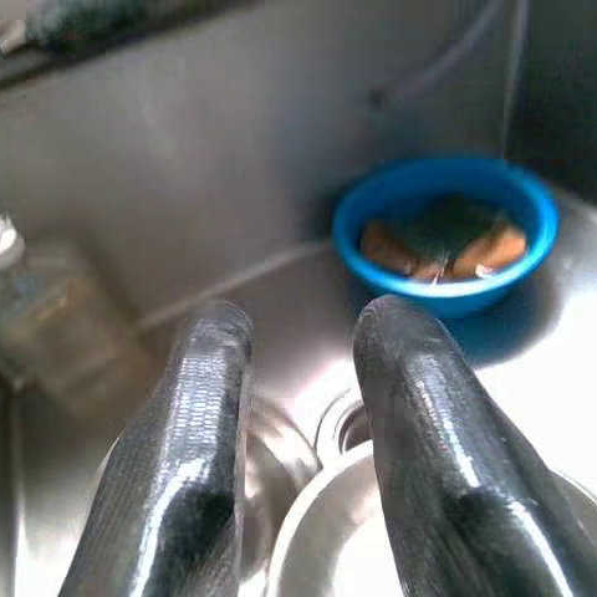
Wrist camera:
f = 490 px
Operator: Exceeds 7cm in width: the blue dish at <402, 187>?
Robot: yes
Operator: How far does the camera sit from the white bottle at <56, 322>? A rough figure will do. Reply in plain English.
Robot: The white bottle at <56, 322> is at a depth of 32cm.
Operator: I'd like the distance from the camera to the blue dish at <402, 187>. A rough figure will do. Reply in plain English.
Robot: In this image, the depth of the blue dish at <402, 187> is roughly 42cm.
